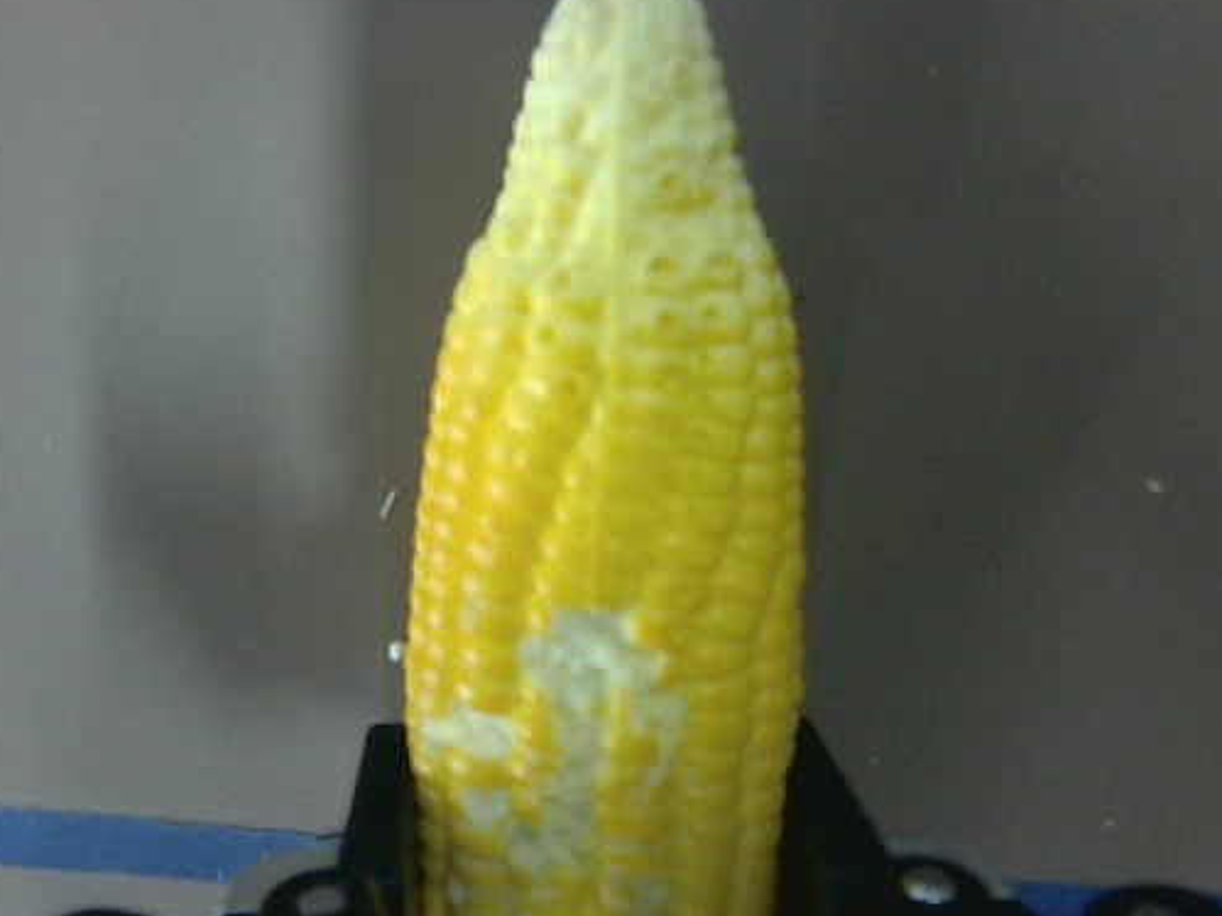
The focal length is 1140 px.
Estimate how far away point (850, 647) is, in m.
0.180
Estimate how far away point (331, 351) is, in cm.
16.7
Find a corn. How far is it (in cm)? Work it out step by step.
Pixel: (603, 650)
Edges: (424, 453), (799, 453)
Apparent size = 799 - 424 = 375 px
Real size: about 4.2 cm
Distance from the camera = focal length * real size / apparent size = 1140 * 4.2 / 375 = 12.8 cm
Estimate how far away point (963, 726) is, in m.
0.183
